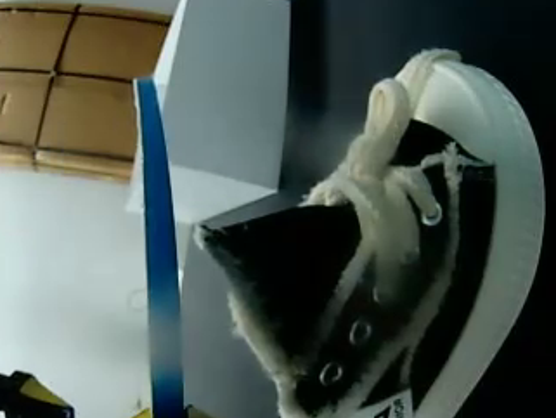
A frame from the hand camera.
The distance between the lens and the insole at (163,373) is seventy-five millimetres.
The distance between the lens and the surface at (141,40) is one thousand four hundred twenty-nine millimetres.
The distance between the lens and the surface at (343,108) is three hundred twenty-two millimetres.
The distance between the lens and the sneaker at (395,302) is one hundred twenty-eight millimetres.
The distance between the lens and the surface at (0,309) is one thousand one hundred fifty-seven millimetres.
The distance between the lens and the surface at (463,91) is one hundred thirty-nine millimetres.
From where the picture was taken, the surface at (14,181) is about one thousand two hundred forty-three millimetres away.
